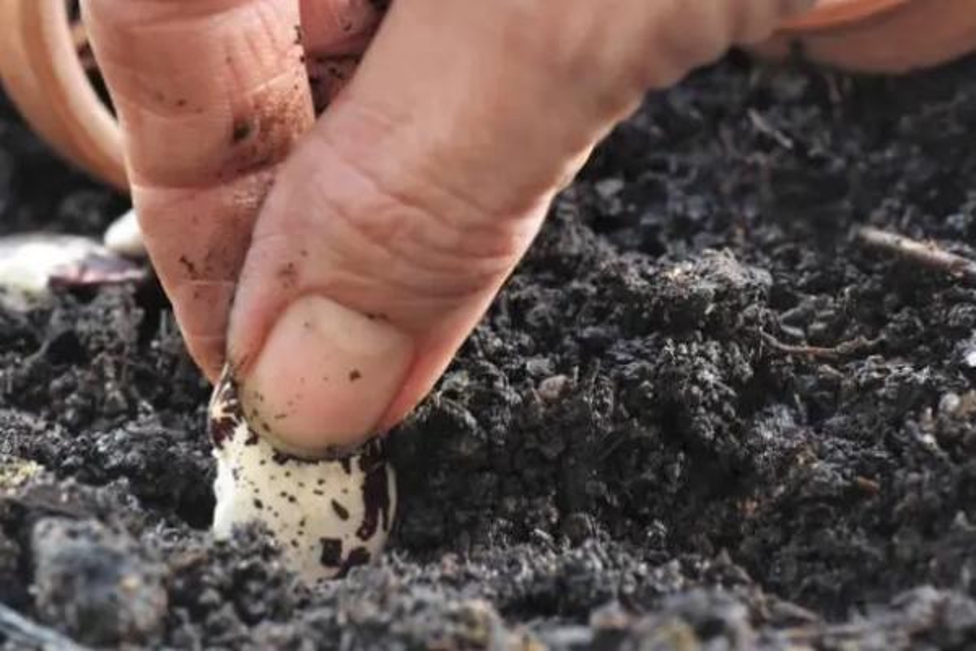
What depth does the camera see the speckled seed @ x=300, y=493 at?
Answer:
20.1 centimeters
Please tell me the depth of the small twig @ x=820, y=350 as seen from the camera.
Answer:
21.9 centimeters
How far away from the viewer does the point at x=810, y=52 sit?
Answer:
27.2 centimeters
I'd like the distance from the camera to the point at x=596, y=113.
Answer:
17.5 centimeters
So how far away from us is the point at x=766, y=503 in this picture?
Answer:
20.4 centimeters
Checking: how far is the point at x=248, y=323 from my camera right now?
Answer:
19.2 centimeters
